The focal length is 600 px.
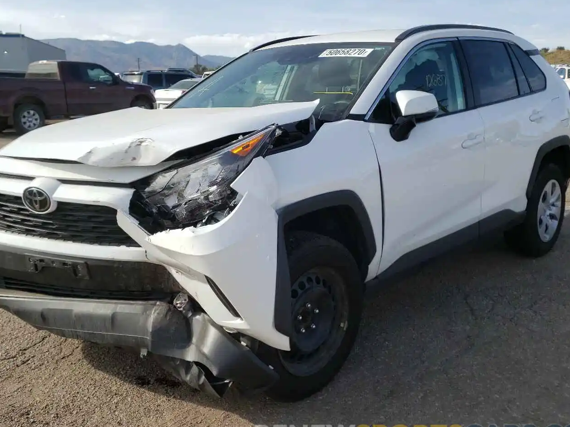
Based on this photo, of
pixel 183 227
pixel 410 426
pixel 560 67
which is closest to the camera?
pixel 183 227

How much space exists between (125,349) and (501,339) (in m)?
2.25

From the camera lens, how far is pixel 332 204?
9.49 ft

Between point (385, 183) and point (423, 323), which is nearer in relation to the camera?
point (385, 183)

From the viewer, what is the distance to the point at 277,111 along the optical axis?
287 centimetres

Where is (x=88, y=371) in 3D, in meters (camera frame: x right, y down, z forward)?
(-1.11, 0.89, 3.36)

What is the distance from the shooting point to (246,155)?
2489 mm

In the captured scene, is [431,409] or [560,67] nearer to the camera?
[431,409]

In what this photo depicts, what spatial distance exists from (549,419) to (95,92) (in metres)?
15.0

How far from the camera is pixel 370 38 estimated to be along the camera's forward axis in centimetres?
390

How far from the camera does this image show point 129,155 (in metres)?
2.52

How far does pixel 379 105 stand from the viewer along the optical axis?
337 cm

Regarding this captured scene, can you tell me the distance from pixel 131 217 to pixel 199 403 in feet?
3.78

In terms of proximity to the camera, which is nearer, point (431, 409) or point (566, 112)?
point (431, 409)

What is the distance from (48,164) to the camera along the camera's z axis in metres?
2.76

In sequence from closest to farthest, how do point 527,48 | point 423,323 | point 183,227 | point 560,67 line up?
point 183,227 → point 423,323 → point 527,48 → point 560,67

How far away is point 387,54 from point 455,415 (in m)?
2.06

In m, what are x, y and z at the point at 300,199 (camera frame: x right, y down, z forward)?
(0.07, -0.06, 2.72)

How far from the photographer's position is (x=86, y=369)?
11.1ft

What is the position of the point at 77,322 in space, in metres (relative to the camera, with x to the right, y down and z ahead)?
(-0.95, 0.50, 2.74)

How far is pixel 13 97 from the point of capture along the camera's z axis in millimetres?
14040

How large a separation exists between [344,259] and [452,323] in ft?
4.52

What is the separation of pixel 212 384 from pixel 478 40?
3223mm
